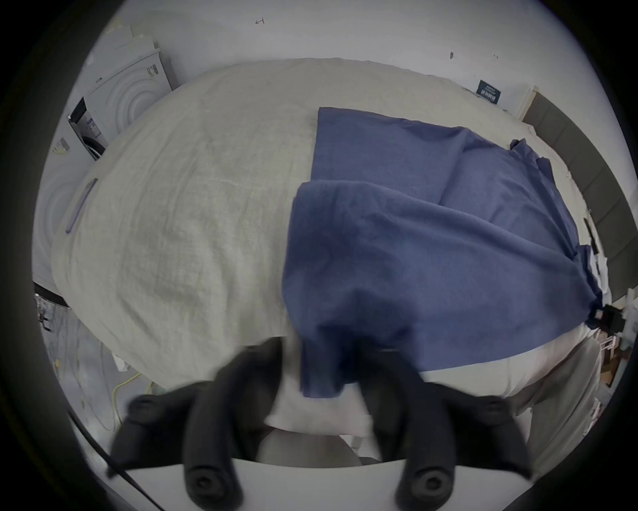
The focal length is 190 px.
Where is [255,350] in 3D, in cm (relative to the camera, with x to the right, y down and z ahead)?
(-3.8, 5.5, 9.7)

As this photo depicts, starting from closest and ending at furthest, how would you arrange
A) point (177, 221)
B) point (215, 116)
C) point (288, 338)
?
point (288, 338) → point (177, 221) → point (215, 116)

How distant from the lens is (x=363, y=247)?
162 millimetres

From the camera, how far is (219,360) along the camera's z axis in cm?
11.1

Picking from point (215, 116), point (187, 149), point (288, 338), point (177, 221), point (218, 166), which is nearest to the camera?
point (288, 338)

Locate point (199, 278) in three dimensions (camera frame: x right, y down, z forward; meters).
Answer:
(-0.098, 0.018, 0.133)

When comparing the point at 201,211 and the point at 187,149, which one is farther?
the point at 187,149

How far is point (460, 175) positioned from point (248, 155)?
28.9 centimetres

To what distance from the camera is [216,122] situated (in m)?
0.23

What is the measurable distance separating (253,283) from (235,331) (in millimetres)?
38

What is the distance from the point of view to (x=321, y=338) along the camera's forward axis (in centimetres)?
13.4

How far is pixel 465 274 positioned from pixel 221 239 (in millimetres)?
240

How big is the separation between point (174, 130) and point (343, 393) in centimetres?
48.1

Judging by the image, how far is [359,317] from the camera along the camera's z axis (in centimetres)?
14.3

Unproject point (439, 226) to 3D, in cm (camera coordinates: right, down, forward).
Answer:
(12.8, -3.2, 17.4)

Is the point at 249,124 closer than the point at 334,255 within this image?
No

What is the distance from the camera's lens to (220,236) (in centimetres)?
14.8

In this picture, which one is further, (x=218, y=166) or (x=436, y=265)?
(x=218, y=166)

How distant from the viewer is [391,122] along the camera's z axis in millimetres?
214

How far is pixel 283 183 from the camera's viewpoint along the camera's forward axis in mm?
170

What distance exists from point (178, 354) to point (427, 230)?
0.26 m

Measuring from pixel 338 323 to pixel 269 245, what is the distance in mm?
81

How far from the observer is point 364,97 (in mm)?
260
